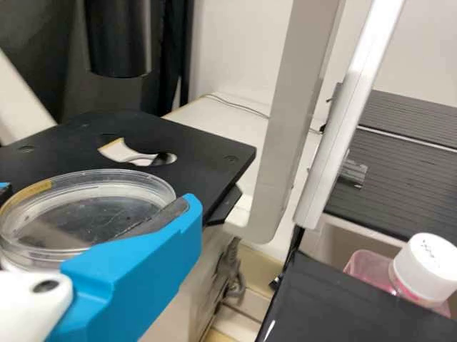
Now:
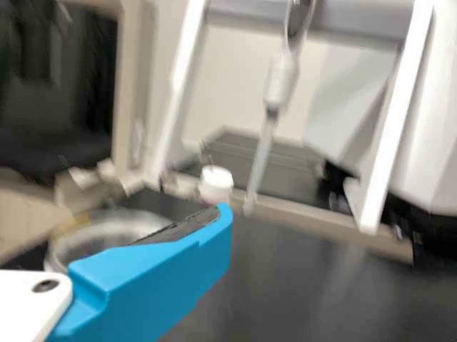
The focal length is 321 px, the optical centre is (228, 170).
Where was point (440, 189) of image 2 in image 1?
out of view
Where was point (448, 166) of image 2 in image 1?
out of view
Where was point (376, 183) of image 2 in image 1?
out of view
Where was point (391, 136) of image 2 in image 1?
out of view
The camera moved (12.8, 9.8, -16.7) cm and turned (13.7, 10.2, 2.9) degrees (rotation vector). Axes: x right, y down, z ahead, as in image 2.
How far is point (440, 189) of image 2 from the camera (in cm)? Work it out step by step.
In image 1: out of view, so can't triangulate
Depth ~ 35.4 cm
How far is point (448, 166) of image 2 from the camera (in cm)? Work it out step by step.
In image 1: out of view, so can't triangulate
Depth ~ 34.7 cm
